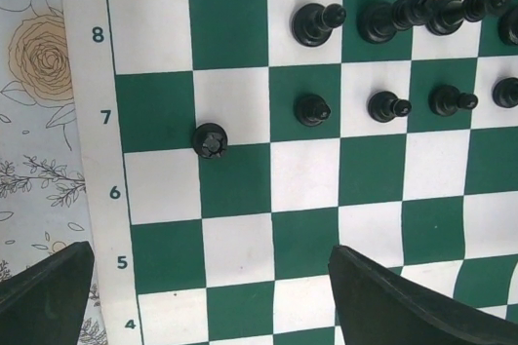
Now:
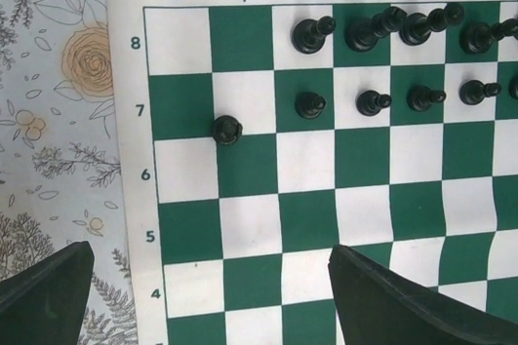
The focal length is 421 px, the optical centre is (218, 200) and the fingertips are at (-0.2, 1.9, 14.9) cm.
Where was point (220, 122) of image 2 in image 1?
[202, 131]
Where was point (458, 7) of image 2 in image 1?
out of view
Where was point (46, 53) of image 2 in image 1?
out of view
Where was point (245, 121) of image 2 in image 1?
[233, 129]
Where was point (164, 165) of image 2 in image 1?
[136, 181]
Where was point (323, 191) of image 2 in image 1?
[324, 209]
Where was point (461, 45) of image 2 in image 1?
[500, 33]
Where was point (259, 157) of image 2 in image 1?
[249, 171]
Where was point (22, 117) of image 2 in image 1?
out of view
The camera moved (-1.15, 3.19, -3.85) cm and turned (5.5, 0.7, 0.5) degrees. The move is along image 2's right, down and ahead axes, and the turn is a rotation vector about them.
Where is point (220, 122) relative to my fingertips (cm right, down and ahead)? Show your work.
Match in image 1: (202, 131)
Lens distortion: small
Without the rotation = (202, 131) rotated by (-5.5, -0.7, -0.5) degrees = (197, 172)
Disparity in y = 172 - 122 = 50 px
Pixels from centre = 172 - 200 = -28 px
Depth = (focal length * move down - pixels from centre * move ahead) / disparity = (421 * 3.19 - (-28) * (-3.85)) / 50 = (1342.99 - 107.8) / 50 = 1235.19 / 50 = 24.7 cm
Right of the camera = (x - centre x) * depth / focal length = (220 - 218) * 24.7 / 421 = 0.1 cm
Down from the camera = (y - centre y) * depth / focal length = (122 - 200) * 24.7 / 421 = -4.6 cm
Offset = (right, down, depth) - fingertips = (0.1, -4.6, 24.7) - (-0.2, 1.9, 14.9) = (0.3, -6.5, 9.8) cm
Between the fingers? no
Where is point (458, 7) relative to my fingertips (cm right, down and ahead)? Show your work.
Match in image 1: out of view, so can't triangulate
Depth by eye ≈ 21.9 cm
Right of the camera ≈ 12.7 cm
Down from the camera ≈ -10.2 cm
Offset = (right, down, depth) - fingertips = (12.7, -10.2, 21.9) - (-0.2, 1.9, 14.9) = (12.9, -12.1, 7.0) cm
Between the fingers? no
